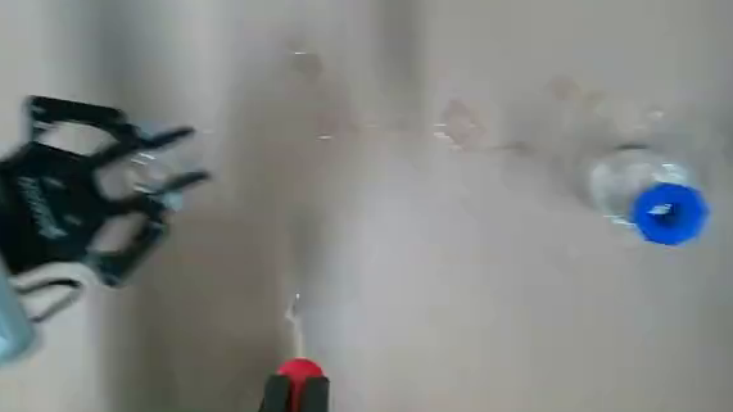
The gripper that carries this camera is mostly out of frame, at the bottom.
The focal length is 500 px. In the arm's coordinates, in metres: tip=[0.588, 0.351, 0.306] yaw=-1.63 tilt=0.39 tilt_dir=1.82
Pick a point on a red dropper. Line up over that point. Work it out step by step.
Red dropper: pixel (297, 371)
Spot straight below the gripper: (445, 212)
Error right in the picture ≈ -0.001 m
Error up in the picture ≈ 0.009 m (measured in the arm's xy plane; from this camera angle, the point appears below the landing spot)
Picture right, in the arm's axes = (cos(yaw), sin(yaw)) = (cos(-1.63), sin(-1.63)) = (-0.059, -0.998)
Picture up, in the arm's axes = (-sin(yaw), cos(yaw)) = (0.998, -0.059)
Move = error right × picture right + error up × picture up = -0.001 × (-0.059, -0.998) + 0.009 × (0.998, -0.059) = (0.009, 0.000) m
Goal = tip + move = (0.588, 0.351) + (0.009, 0.000) = (0.597, 0.351) m
Length of the move = √(0.009² + 0.000²) = 0.009 m
Lined up before the move (within 0.02 m)? 0.009 < 0.02, so yes
